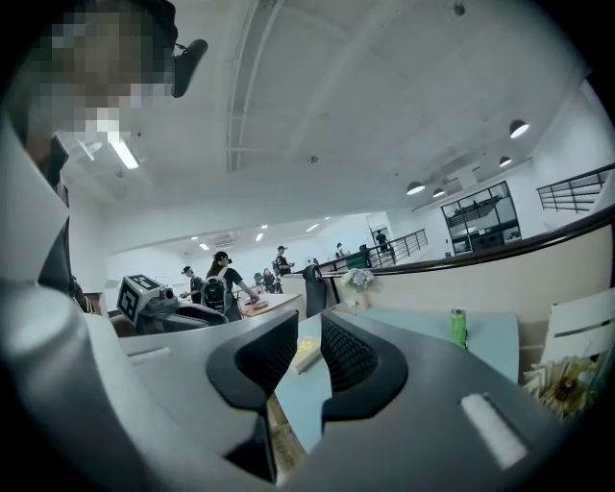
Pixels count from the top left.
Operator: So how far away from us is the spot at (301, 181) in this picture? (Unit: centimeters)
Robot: About 332.0 cm.
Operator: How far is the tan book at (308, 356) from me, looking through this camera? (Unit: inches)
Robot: 21.7 in from the camera.
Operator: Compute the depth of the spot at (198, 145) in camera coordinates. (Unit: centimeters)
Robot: It's roughly 177.9 cm from the lens.
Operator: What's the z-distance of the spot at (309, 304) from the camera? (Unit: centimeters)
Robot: About 146.9 cm.
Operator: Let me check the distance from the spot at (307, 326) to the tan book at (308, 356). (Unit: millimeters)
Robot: The distance is about 403 mm.
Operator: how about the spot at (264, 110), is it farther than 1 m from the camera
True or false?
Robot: true
